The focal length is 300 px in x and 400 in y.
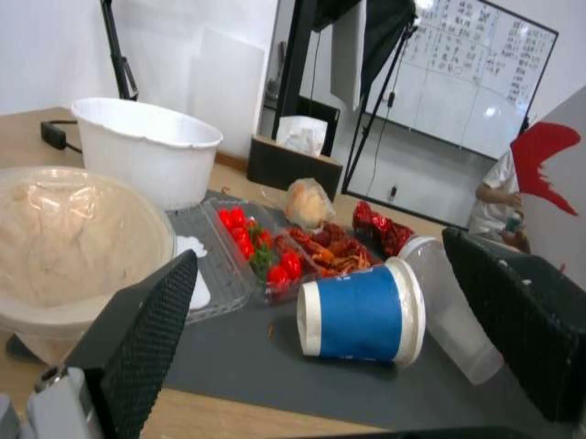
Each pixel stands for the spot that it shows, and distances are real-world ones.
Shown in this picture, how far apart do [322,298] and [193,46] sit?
61.6 cm

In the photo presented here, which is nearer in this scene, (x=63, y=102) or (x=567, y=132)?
(x=567, y=132)

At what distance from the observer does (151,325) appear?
0.08 metres

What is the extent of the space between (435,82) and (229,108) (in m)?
2.27

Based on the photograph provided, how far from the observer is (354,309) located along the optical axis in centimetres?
27.2

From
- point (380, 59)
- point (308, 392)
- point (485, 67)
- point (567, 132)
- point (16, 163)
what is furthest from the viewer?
point (485, 67)

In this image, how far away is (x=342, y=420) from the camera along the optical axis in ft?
0.79

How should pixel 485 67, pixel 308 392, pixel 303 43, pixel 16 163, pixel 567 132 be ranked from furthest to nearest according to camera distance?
pixel 485 67, pixel 303 43, pixel 16 163, pixel 308 392, pixel 567 132

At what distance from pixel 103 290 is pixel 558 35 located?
3443 mm

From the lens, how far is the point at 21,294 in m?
0.20

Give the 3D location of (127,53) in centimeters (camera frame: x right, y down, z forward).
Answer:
(-38.8, -30.3, 68.4)

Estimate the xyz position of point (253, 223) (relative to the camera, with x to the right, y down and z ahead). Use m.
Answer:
(-0.056, -0.001, 0.416)

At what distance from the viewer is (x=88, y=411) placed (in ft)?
0.20

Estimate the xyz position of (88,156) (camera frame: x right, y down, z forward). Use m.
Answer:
(-0.284, -0.072, 0.404)

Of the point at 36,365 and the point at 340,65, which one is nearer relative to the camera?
the point at 36,365

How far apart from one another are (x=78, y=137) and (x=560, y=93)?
3481 millimetres

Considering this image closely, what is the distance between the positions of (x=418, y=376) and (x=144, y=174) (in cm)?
38.2

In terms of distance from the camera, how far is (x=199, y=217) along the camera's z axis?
412 mm

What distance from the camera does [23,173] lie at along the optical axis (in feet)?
0.88

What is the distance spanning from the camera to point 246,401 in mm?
229

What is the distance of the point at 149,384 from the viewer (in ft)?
0.27

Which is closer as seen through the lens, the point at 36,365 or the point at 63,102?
the point at 36,365

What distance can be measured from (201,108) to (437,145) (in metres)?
2.73
